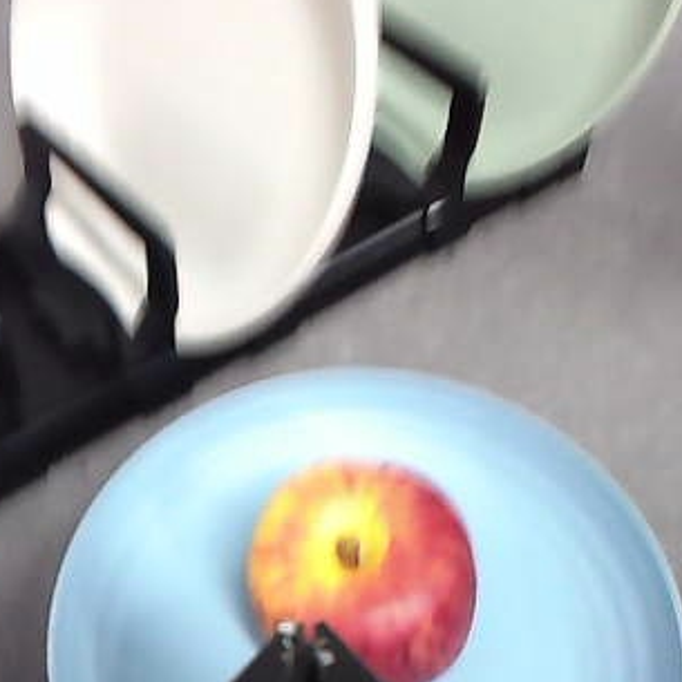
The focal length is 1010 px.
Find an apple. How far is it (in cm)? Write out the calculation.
Position in the image: (361, 551)
Edge pixels: (262, 517), (472, 611)
Size in pixels = sqrt((472 - 262)^2 + (611 - 517)^2) = 230 px
True size ≈ 6.6 cm
Distance = focal length * true size / size in pixels = 1010 * 6.6 / 230 = 29.0 cm
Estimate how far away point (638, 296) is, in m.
0.443
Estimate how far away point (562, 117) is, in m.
0.426
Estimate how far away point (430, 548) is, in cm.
28.7
